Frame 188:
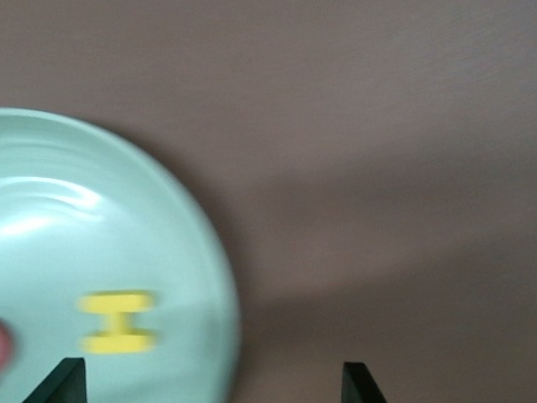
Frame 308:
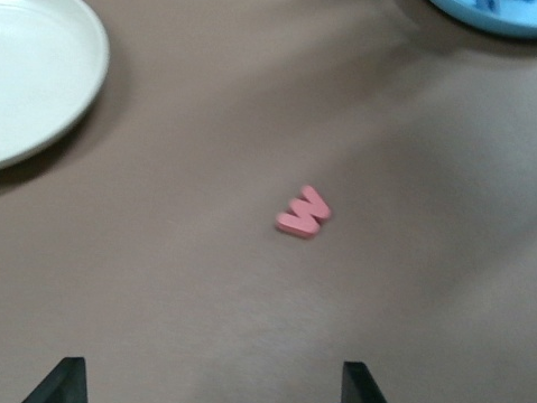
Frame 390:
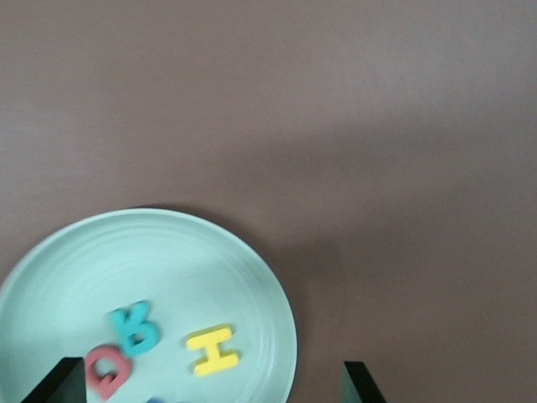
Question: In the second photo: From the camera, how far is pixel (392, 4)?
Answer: around 0.429 metres

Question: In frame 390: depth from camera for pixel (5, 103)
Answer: around 0.270 metres

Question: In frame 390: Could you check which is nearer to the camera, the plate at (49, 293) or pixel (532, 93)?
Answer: the plate at (49, 293)

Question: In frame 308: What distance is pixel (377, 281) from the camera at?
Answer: around 0.270 metres

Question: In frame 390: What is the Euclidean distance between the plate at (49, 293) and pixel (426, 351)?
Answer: around 0.284 metres

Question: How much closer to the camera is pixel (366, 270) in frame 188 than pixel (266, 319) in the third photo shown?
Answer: 0.072 metres

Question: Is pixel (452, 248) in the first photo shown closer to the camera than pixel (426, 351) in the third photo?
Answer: yes

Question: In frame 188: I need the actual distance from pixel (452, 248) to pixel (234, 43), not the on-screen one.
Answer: around 0.157 metres

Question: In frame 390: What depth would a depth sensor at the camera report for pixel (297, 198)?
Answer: around 0.313 metres

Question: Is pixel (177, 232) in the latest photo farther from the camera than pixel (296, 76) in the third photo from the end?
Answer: yes

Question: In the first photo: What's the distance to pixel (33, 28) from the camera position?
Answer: around 0.213 metres

